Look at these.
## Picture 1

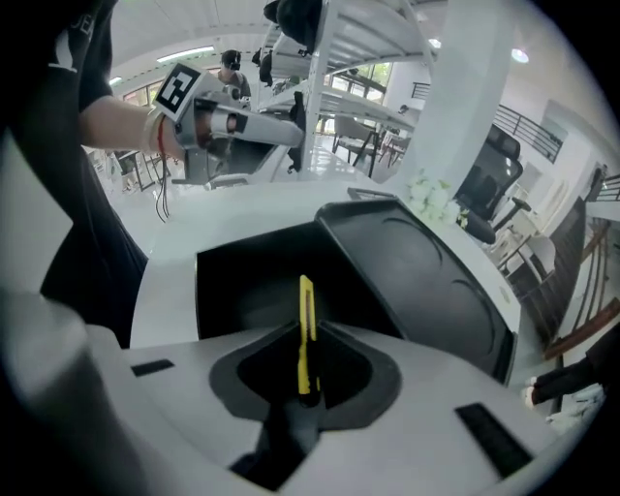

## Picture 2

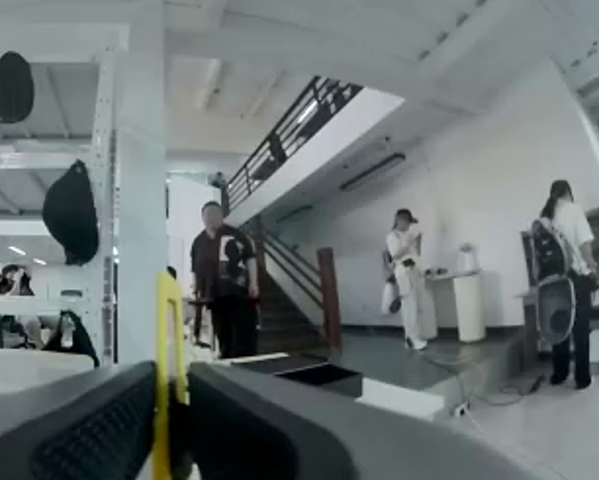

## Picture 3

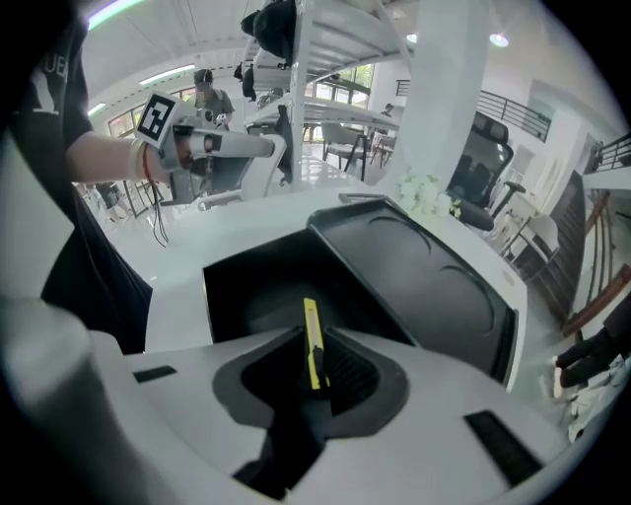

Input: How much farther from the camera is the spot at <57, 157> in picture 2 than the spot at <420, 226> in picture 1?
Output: 0.420 metres.
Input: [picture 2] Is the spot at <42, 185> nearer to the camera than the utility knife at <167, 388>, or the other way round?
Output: The utility knife at <167, 388>.
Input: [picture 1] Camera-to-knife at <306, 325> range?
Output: Approximately 0.105 metres.
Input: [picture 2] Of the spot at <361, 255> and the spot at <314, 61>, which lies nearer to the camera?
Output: The spot at <314, 61>.
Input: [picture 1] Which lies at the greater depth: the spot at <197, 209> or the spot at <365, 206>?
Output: The spot at <197, 209>.
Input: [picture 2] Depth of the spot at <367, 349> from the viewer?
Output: Approximately 3.738 metres.
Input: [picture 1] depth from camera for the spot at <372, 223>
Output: Approximately 0.152 metres.
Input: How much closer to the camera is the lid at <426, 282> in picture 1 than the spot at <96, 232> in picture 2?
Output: 0.494 metres.
